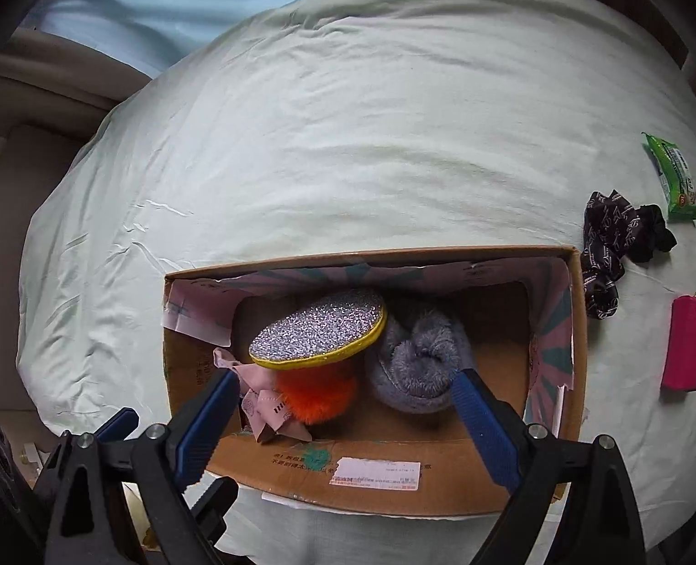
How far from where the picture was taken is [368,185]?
0.248 meters

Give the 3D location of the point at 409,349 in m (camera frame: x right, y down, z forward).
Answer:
(0.039, 0.042, 0.169)

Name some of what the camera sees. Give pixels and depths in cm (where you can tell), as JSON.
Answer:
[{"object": "pink pouch", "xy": [686, 345]}, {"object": "green packet", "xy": [674, 185]}, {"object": "box", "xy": [389, 495], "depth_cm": 13.0}, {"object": "dark patterned scrunchie", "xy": [617, 244]}, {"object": "sheet", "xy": [343, 144], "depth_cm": 26.1}]

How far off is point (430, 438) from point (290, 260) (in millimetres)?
180

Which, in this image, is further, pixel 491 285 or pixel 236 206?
pixel 236 206

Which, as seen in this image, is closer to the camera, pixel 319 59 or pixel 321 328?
pixel 321 328

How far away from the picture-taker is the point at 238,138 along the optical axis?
1.018ft

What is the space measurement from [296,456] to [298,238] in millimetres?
195

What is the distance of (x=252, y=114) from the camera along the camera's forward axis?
12.16 inches

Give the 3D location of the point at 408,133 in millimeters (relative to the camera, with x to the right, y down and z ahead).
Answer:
(60, -146, 241)

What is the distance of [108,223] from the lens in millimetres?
415

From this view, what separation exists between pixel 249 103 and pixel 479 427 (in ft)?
1.389

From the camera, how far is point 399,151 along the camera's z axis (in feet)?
0.793

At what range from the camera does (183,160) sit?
1.128 ft

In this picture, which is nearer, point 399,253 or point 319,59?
point 399,253

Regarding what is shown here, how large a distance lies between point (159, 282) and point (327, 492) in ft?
1.112

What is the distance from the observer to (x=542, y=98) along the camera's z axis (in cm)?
19.8

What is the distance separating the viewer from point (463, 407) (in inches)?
4.05
